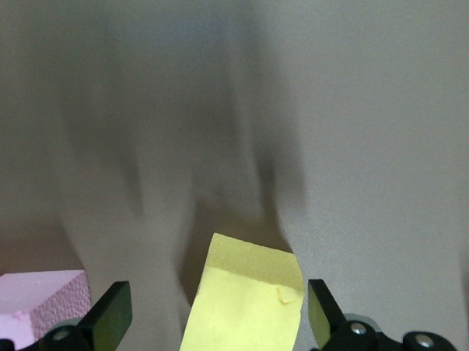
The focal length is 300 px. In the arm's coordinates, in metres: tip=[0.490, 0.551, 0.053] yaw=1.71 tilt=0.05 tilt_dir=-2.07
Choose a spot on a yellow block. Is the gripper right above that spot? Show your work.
Yellow block: at (246, 310)
Spot straight below the gripper: (220, 284)
Error right in the image ≈ 0.014 m
Error up in the image ≈ -0.013 m
Image right, in the arm's axes = (cos(yaw), sin(yaw)) = (cos(1.71), sin(1.71)) = (-0.139, 0.990)
Image up, in the arm's axes = (-sin(yaw), cos(yaw)) = (-0.990, -0.139)
Move = error right × image right + error up × image up = 0.014 × (-0.139, 0.990) + (-0.013) × (-0.990, -0.139) = (0.011, 0.016) m
Target = tip + move = (0.490, 0.551) + (0.011, 0.016) = (0.501, 0.567) m
Length of the move = √(0.011² + 0.016²) = 0.019 m
Lined up (within 0.02 m)? 0.019 < 0.02, so yes
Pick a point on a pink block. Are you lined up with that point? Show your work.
Pink block: at (29, 301)
Spot straight below the gripper: (220, 284)
Error right in the image ≈ -0.117 m
Error up in the image ≈ -0.018 m
Image right, in the arm's axes = (cos(yaw), sin(yaw)) = (cos(1.71), sin(1.71)) = (-0.139, 0.990)
Image up, in the arm's axes = (-sin(yaw), cos(yaw)) = (-0.990, -0.139)
Move = error right × image right + error up × image up = -0.117 × (-0.139, 0.990) + (-0.018) × (-0.990, -0.139) = (0.034, -0.113) m
Target = tip + move = (0.490, 0.551) + (0.034, -0.113) = (0.524, 0.438) m
Length of the move = √(0.034² + (-0.113)²) = 0.118 m
Lined up (within 0.02 m)? 0.118 ≥ 0.02, so no
